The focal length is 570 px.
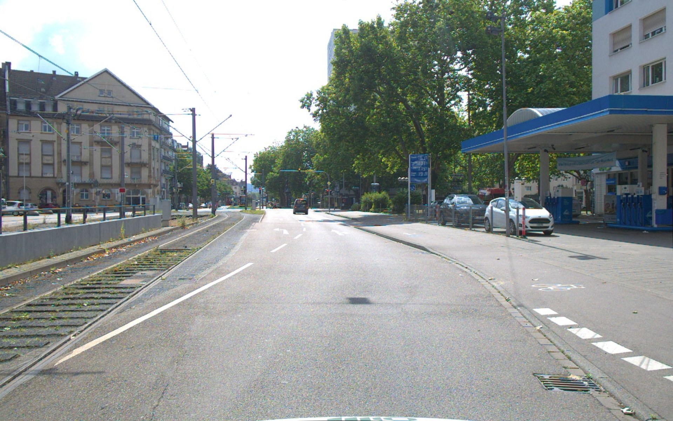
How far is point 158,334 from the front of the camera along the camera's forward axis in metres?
6.53

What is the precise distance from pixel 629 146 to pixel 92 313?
111ft

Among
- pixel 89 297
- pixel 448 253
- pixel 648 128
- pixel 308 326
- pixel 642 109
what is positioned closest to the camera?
pixel 308 326

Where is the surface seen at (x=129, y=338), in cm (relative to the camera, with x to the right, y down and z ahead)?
(-240, 141, 639)

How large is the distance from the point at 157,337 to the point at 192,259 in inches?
330

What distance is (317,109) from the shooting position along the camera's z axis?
5384 cm

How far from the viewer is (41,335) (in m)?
6.42

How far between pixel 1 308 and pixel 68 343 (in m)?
2.85

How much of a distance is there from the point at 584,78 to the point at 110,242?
4217cm

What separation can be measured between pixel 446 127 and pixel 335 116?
10.5 m

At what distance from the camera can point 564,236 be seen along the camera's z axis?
827 inches

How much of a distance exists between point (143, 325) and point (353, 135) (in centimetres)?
4750

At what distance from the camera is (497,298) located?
941 cm

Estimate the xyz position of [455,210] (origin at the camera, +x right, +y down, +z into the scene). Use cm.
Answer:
(565, 17, 2811)

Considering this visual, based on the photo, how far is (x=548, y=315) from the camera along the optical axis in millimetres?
7925

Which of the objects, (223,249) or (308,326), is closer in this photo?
(308,326)

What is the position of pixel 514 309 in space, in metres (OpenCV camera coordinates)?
(2.56, 1.46, 8.44)

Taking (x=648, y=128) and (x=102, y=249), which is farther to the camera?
(x=648, y=128)

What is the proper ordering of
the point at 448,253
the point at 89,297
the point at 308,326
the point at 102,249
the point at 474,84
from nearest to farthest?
the point at 308,326 < the point at 89,297 < the point at 102,249 < the point at 448,253 < the point at 474,84

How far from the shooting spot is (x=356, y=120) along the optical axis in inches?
2139

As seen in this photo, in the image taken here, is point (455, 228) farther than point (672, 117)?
Yes

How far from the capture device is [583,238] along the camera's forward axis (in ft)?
65.2

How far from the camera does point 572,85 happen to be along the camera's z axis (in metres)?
48.6
